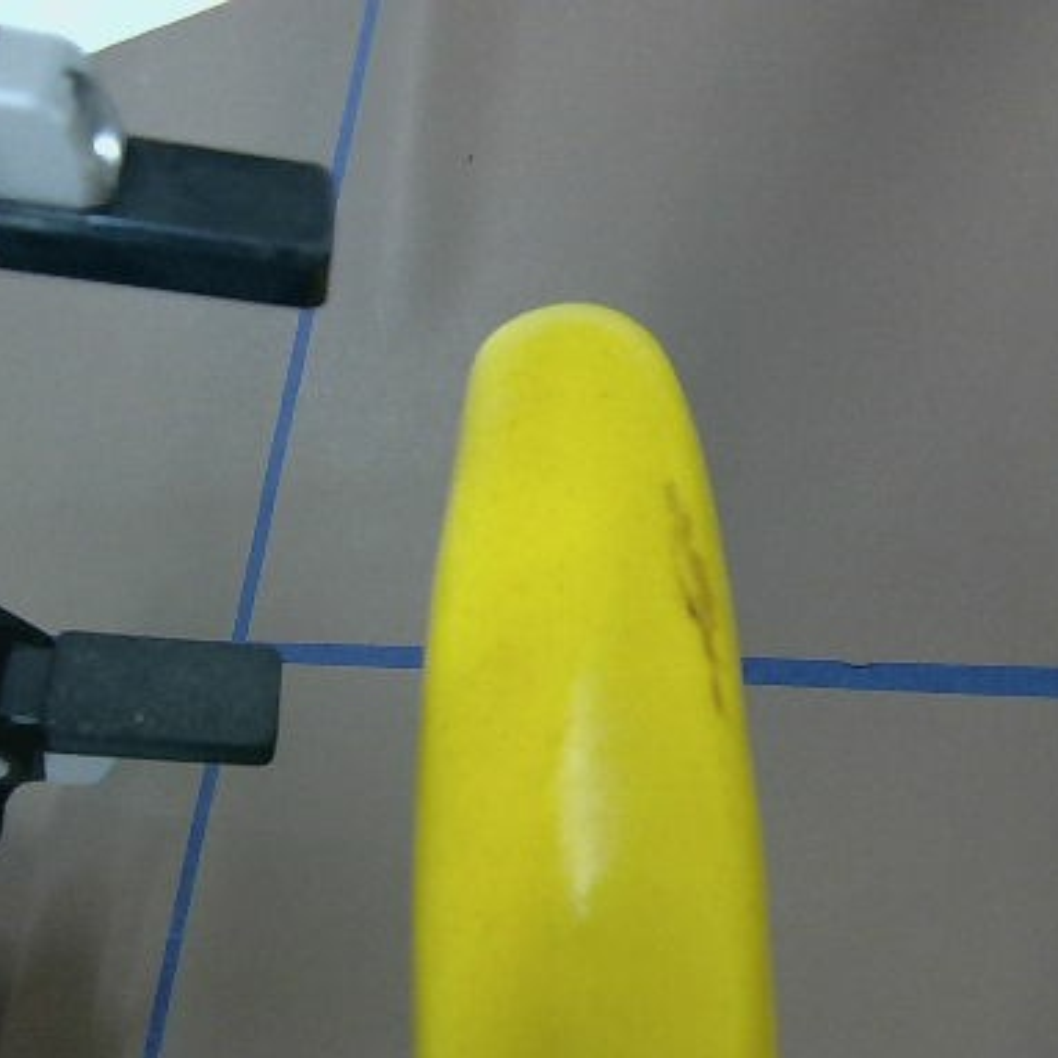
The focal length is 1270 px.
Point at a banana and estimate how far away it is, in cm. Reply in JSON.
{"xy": [595, 1015], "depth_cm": 12.6}
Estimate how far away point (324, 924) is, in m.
0.543
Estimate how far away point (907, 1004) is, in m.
0.403
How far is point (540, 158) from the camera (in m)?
0.587
